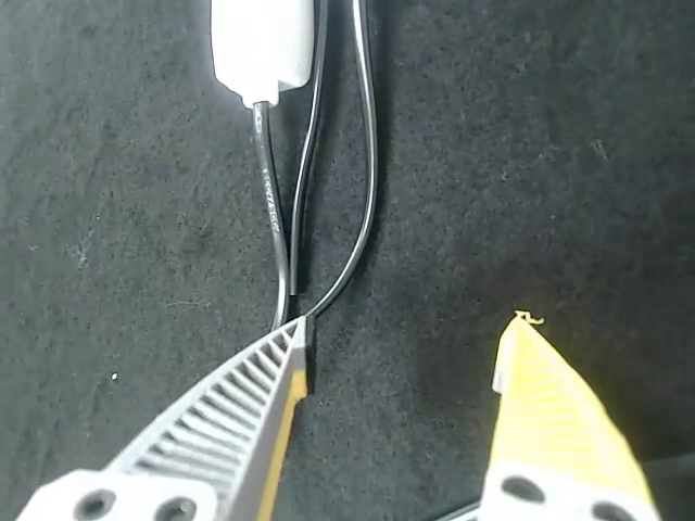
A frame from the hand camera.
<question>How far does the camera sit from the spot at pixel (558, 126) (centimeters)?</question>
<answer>Depth: 13.1 cm.</answer>
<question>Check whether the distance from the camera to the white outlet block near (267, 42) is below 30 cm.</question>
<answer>yep</answer>
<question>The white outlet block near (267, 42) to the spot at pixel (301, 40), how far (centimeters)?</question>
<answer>It's about 1.1 cm.</answer>
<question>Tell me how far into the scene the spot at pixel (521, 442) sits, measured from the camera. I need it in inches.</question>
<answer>3.5 in or so.</answer>
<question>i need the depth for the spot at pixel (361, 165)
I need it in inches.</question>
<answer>It's roughly 6.1 in from the lens.</answer>
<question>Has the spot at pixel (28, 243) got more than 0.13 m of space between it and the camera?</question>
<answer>yep</answer>
